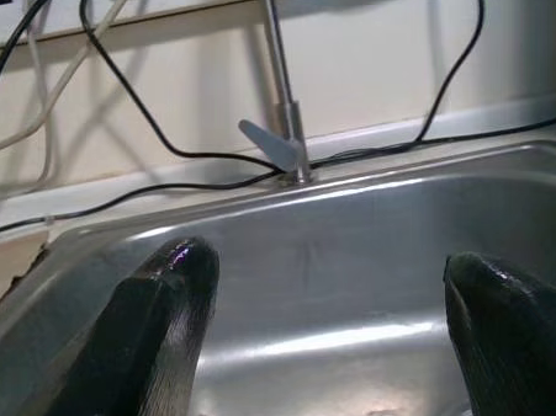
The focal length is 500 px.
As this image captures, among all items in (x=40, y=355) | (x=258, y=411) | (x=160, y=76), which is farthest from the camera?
(x=160, y=76)

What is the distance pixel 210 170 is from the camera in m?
0.578

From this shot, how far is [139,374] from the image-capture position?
6.1cm

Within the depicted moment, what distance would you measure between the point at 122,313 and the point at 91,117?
538mm

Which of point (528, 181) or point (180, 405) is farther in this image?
point (528, 181)

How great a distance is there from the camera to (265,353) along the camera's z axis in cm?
52.8

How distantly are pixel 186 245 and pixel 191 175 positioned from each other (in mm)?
490

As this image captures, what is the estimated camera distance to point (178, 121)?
1.862ft

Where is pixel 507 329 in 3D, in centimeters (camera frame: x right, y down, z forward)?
(3.5, 1.9, 7.4)

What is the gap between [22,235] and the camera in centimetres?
54.2

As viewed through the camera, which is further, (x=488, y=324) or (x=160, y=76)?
(x=160, y=76)

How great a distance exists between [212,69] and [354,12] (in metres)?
0.164

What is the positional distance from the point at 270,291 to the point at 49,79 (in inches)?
12.92

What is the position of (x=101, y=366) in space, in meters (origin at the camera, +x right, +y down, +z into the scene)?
(-0.022, 0.020, 0.061)

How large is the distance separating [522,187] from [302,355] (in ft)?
0.899

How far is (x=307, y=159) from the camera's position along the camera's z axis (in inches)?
20.54

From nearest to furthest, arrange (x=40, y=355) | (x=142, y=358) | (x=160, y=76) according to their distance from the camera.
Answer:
(x=142, y=358) < (x=40, y=355) < (x=160, y=76)

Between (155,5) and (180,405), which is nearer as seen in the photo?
(180,405)

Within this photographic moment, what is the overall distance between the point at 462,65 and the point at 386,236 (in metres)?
0.219

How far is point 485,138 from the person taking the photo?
56.2 centimetres

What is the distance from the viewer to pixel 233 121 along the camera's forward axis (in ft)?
1.871

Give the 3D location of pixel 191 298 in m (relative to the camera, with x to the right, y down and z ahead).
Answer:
(-0.015, 0.016, 0.086)

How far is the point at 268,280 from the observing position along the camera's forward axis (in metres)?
0.518
